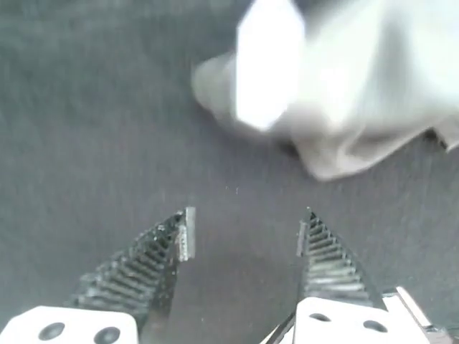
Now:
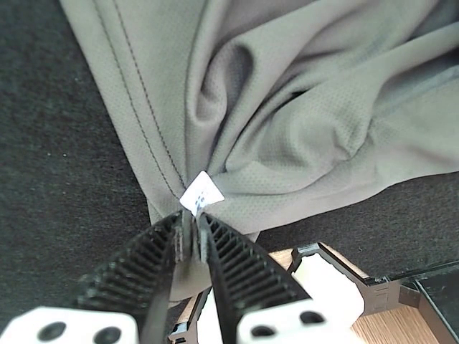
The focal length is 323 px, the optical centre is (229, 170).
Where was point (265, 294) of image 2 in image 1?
on the gripper
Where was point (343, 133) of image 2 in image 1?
out of view
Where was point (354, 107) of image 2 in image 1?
out of view
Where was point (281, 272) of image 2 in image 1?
on the gripper
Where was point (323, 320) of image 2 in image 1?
on the gripper
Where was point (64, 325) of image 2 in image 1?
on the gripper
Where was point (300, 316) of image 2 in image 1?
on the gripper
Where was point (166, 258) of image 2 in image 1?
on the gripper
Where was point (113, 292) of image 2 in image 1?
on the gripper
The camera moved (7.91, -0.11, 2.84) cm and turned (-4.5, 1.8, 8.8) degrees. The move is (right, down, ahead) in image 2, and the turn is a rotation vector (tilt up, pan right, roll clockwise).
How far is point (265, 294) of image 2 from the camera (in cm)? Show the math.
In image 1: it moves with the camera, so can't triangulate
Depth ≈ 8.9 cm
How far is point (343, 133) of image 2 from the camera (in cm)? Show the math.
In image 1: out of view, so can't triangulate
Depth ≈ 15.0 cm
